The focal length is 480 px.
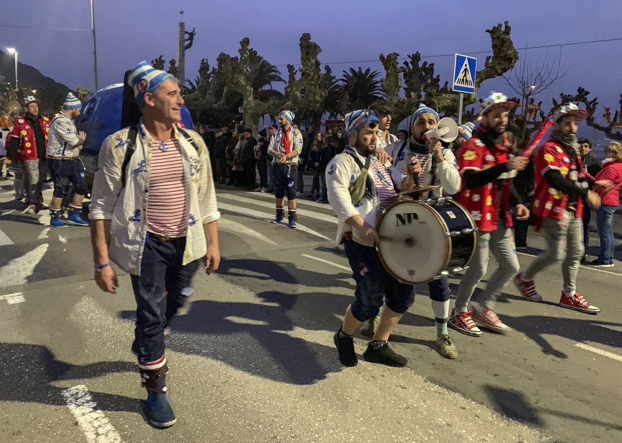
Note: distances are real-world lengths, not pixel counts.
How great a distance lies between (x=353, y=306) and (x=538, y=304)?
9.17ft

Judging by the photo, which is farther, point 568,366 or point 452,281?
point 452,281

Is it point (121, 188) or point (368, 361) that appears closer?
point (121, 188)

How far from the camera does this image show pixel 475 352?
3.88m

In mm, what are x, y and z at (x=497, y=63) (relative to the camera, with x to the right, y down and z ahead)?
(7379, -6248, 19156)

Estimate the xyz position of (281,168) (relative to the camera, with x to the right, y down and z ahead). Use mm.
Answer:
(-540, -968, 8766)

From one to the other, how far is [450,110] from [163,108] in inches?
857

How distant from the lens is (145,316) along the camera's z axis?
104 inches

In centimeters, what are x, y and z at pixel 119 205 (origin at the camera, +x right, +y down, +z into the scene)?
(-103, -9, 259)

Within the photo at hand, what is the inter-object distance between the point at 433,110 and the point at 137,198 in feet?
8.12

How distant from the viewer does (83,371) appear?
3.27 metres

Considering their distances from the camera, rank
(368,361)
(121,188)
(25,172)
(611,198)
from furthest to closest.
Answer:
1. (25,172)
2. (611,198)
3. (368,361)
4. (121,188)

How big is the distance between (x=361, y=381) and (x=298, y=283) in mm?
2297

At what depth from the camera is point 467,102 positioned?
64.0ft

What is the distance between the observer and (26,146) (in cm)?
892

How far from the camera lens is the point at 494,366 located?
364 cm

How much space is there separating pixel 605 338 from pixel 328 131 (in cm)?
1112

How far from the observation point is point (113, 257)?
2658 mm

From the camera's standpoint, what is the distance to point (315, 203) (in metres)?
12.7

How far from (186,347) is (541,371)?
268cm

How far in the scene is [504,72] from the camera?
19469 millimetres

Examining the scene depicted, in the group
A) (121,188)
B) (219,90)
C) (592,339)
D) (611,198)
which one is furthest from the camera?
(219,90)
